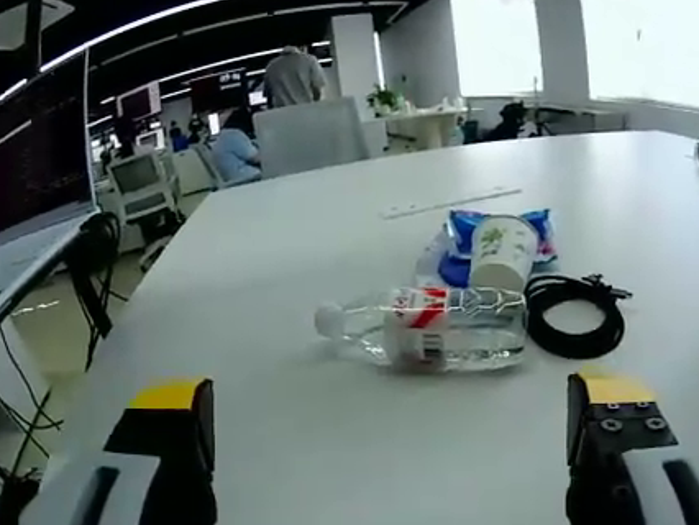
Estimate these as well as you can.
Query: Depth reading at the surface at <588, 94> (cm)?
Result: 212.6 cm
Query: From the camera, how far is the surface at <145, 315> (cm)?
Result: 41.9 cm
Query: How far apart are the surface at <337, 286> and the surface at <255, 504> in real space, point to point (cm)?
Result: 27.8 cm
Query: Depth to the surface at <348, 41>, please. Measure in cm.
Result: 487.0 cm
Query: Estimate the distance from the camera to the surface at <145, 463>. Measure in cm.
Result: 20.8 cm
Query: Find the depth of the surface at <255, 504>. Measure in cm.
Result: 18.0 cm
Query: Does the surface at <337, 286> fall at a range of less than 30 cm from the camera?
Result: No
